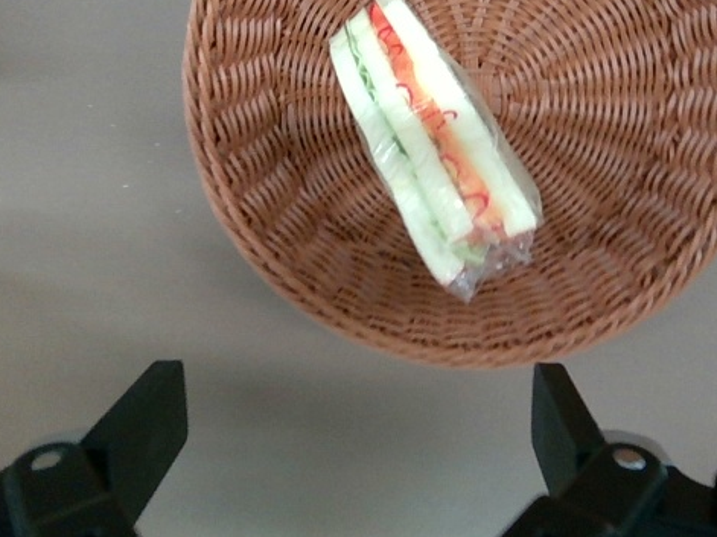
Should a planner that only sees the left half of the picture be able to grasp the round reddish-brown basket at pixel x=647, y=37? -> No
Taking min over x of the image's centre point and the round reddish-brown basket at pixel x=647, y=37, which would be picked, the object or the centre? -> The centre
